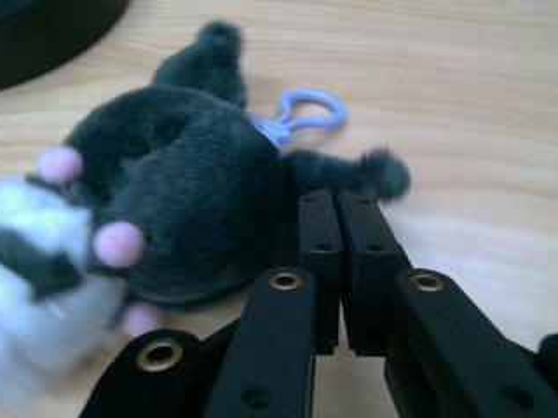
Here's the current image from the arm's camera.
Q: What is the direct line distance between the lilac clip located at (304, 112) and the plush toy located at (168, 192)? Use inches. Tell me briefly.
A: I'd say 3.4 in.
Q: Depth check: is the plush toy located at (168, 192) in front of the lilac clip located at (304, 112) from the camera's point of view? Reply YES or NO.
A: YES
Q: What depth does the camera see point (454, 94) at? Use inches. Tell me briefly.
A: The camera is 6.4 in from point (454, 94).
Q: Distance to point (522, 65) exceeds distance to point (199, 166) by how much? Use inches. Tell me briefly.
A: By about 2.8 in.
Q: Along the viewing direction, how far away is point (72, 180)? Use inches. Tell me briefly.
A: I'd estimate 4.1 in.
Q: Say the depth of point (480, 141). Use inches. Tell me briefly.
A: 5.8 in.
